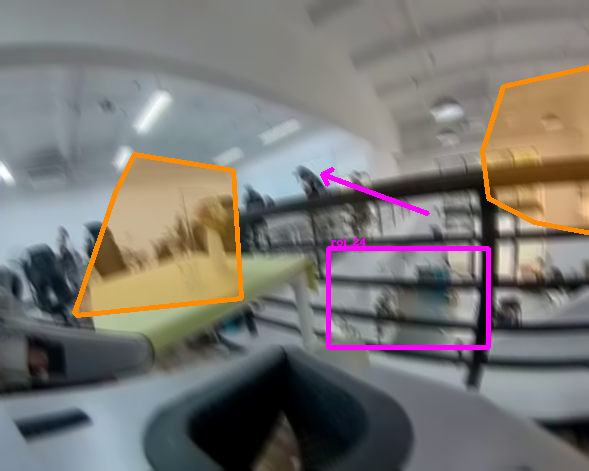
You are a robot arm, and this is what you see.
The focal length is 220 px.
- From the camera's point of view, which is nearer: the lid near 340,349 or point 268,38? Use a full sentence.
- The lid near 340,349 and point 268,38 differ in depth, and the closer of them is the lid near 340,349.
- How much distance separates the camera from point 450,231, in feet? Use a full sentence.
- The z-distance from the camera to point 450,231 is 20.2 feet.
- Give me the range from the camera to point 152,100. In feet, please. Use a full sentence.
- The distance from the camera to point 152,100 is 8.3 feet.
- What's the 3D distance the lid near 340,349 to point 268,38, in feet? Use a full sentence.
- In the real scene, the lid near 340,349 and point 268,38 are separated by 9.4 feet, point to point.
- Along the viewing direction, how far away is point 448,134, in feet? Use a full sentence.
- The depth at point 448,134 is 16.3 feet.
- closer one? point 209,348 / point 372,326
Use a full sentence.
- In the depth comparison of point 209,348 and point 372,326, the closer one is point 209,348.
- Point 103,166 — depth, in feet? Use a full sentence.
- In this image, the depth of point 103,166 is roughly 15.2 feet.
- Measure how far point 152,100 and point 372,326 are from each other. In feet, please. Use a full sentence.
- Point 372,326 lies at a distance from point 152,100 of about 16.4 feet.
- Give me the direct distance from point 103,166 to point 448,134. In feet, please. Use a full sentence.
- In the real scene, point 103,166 and point 448,134 are separated by 30.4 feet, point to point.
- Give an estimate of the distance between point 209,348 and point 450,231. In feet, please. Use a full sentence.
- A string stretched from point 209,348 to point 450,231 would measure 23.9 feet.
